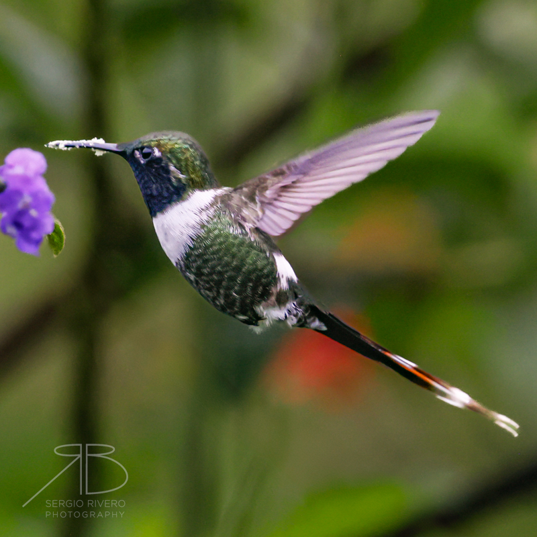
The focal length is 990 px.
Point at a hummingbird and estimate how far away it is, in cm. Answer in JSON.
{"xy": [255, 224], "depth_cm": 18.1}
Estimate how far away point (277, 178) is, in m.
0.172
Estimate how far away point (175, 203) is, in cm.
17.0
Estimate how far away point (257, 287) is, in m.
0.180
